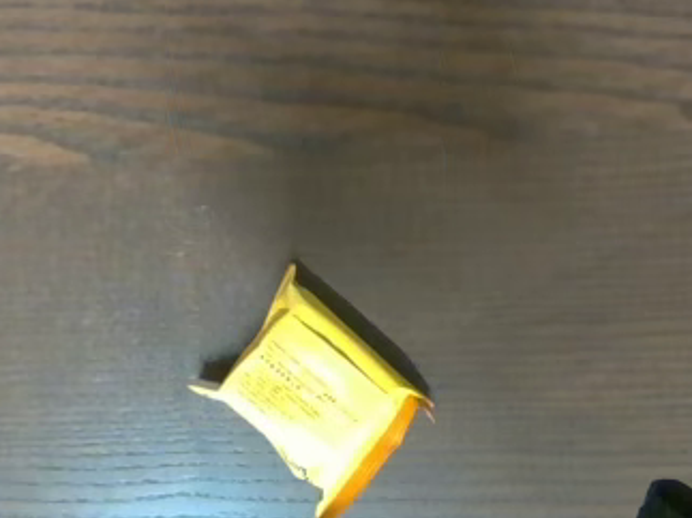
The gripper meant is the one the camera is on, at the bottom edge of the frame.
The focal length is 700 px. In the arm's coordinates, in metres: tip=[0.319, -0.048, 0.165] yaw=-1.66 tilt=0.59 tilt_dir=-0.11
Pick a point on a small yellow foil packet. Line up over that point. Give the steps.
Small yellow foil packet: pixel (313, 390)
Going straight down, the gripper lands at: (298, 421)
Error right in the image ≈ 0.005 m
Error up in the image ≈ 0.010 m
Image right, in the arm's axes = (cos(yaw), sin(yaw)) = (cos(-1.66), sin(-1.66)) = (-0.089, -0.996)
Image up, in the arm's axes = (-sin(yaw), cos(yaw)) = (0.996, -0.089)
Move = error right × image right + error up × image up = 0.005 × (-0.089, -0.996) + 0.010 × (0.996, -0.089) = (0.010, -0.006) m
New position = tip + move = (0.319, -0.048) + (0.010, -0.006) = (0.329, -0.054) m
Length of the move = √(0.010² + (-0.006)²) = 0.012 m
Already lined up (within 0.02 m)? 0.012 < 0.02, so yes
